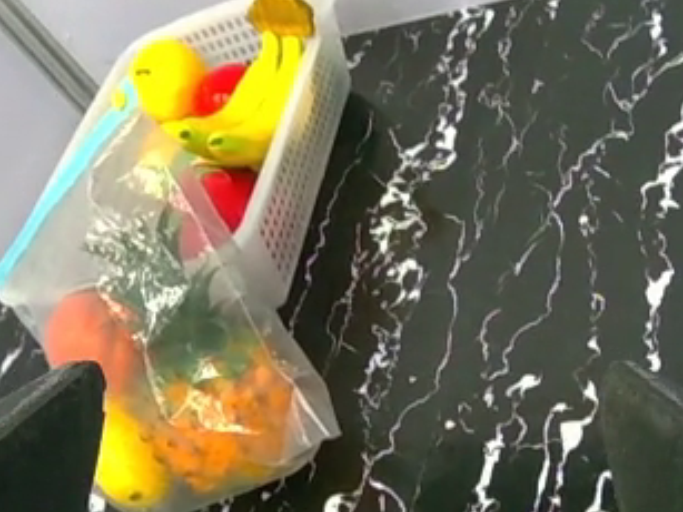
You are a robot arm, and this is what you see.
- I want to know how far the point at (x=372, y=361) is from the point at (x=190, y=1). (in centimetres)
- 52.3 centimetres
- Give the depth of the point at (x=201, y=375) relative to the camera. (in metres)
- 0.547 metres
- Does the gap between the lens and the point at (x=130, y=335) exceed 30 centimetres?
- Yep
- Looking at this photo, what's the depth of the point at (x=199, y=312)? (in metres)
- 0.549 metres
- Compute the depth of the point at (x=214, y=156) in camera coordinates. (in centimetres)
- 69.0 centimetres
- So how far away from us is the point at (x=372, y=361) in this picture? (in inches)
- 24.2 inches
